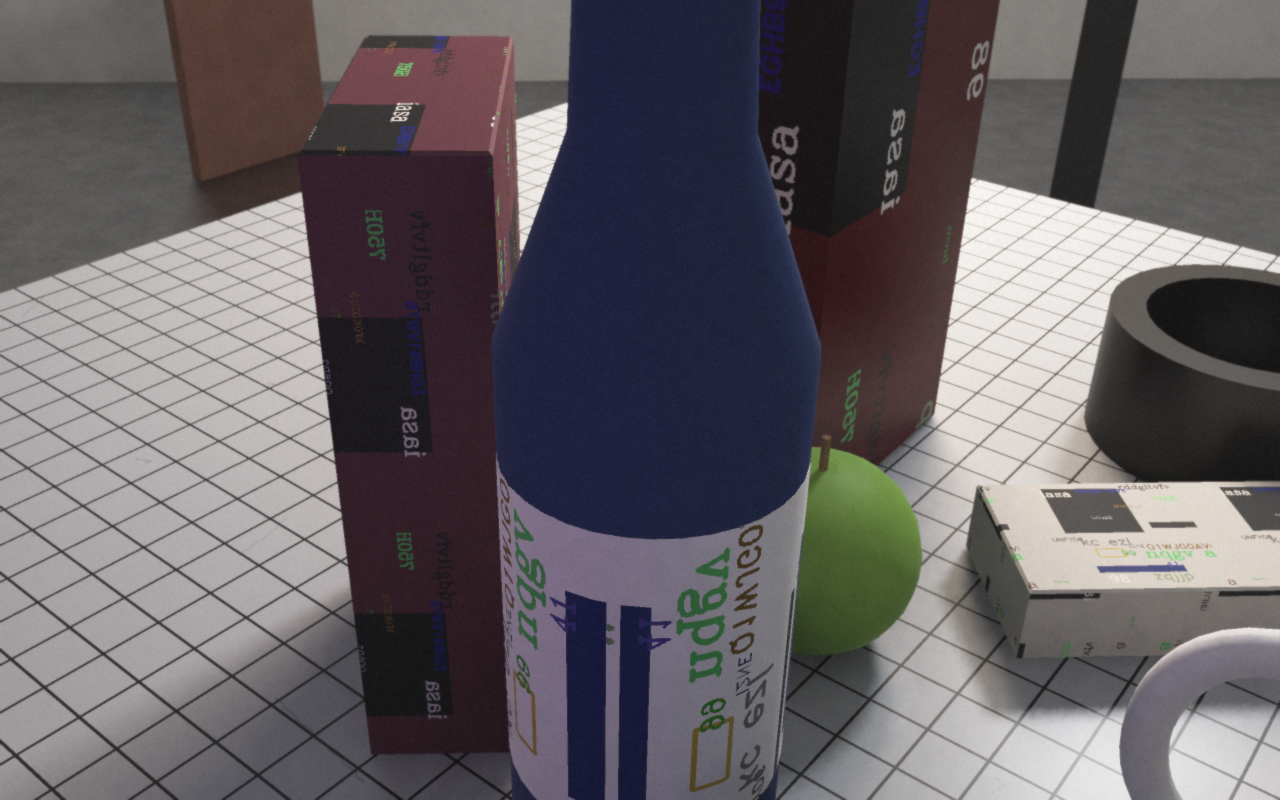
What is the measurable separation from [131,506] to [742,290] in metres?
0.288

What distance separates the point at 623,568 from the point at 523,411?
33mm

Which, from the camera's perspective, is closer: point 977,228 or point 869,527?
point 869,527

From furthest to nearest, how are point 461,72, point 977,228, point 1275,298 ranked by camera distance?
point 977,228 → point 1275,298 → point 461,72

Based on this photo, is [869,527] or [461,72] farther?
[869,527]

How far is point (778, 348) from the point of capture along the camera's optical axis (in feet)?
0.692

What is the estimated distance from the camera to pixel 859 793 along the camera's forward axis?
0.318m

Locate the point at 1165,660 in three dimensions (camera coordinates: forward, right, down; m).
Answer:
(0.259, 0.108, 0.053)

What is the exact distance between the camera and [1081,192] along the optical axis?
2523 millimetres

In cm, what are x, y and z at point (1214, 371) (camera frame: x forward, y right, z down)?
(41.3, 18.8, -0.9)

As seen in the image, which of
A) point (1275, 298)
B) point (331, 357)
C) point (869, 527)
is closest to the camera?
point (331, 357)

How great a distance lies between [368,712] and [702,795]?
105mm

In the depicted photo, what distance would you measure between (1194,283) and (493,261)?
32.6cm

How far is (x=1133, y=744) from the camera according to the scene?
267 millimetres

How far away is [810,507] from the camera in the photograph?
334mm

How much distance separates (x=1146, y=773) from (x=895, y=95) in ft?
0.638

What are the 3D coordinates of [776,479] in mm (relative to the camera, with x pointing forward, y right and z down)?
(221, 24, 14)

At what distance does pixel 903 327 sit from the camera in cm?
42.5

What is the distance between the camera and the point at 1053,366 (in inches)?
20.27

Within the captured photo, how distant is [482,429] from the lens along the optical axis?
277mm

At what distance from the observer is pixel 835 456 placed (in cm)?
35.2

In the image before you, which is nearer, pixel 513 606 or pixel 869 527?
pixel 513 606

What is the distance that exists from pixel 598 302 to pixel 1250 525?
26.3 centimetres
